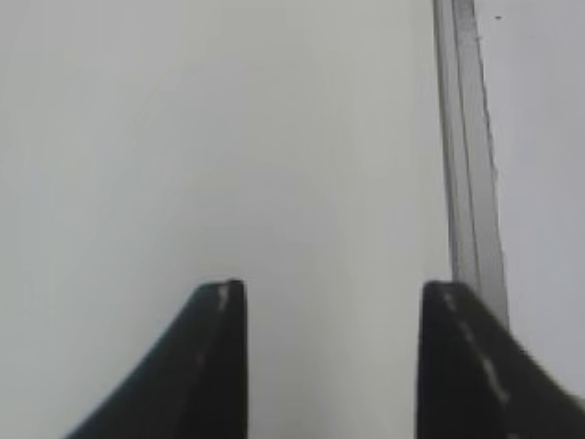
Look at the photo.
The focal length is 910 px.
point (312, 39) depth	17.0 inches
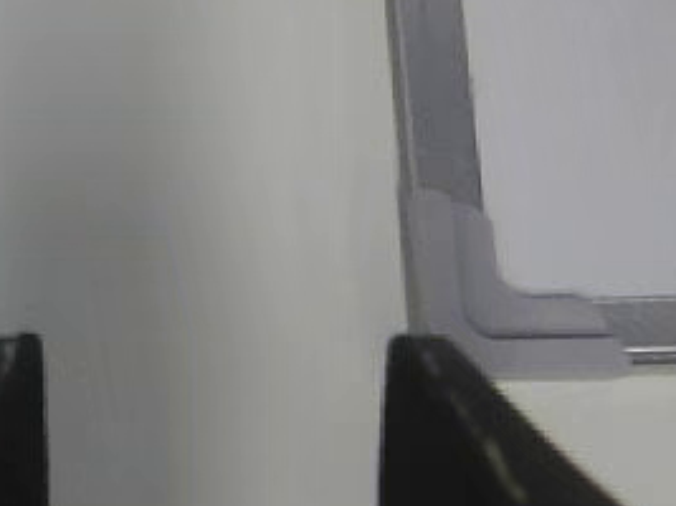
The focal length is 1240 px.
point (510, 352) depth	12.6 inches
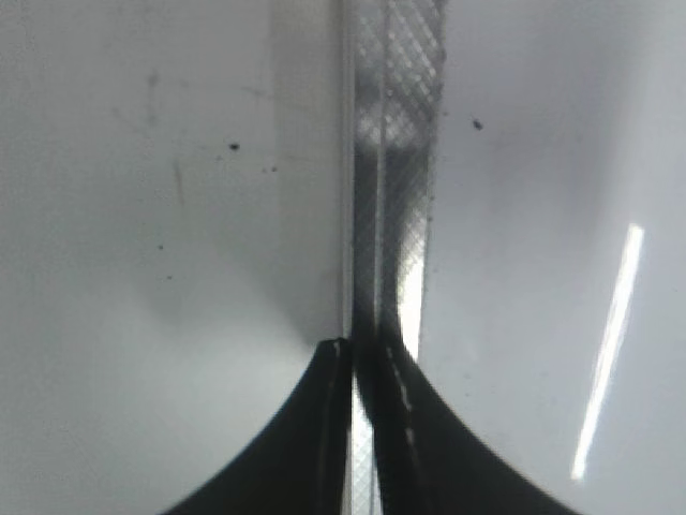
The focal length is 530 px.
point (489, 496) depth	2.5 inches
